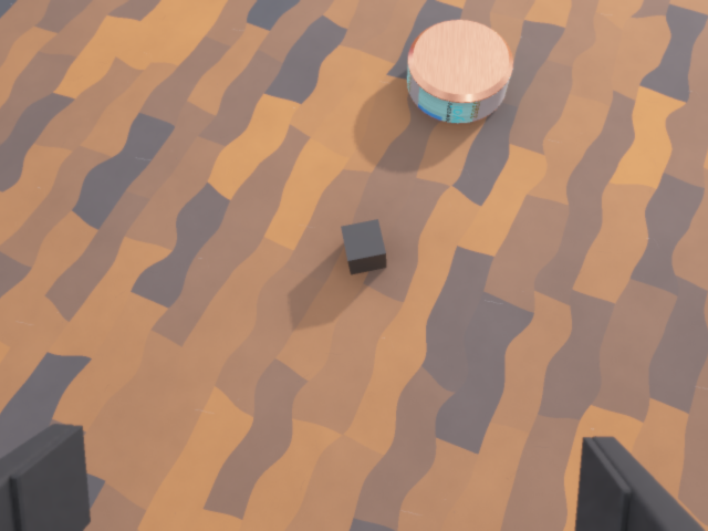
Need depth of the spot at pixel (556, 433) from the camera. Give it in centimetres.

34 cm.

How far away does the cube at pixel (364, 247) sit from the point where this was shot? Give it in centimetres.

37 cm.

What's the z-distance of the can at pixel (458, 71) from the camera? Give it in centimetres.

41 cm.

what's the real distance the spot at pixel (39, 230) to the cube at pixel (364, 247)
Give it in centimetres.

26 cm.

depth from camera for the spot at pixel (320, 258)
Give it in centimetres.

40 cm.

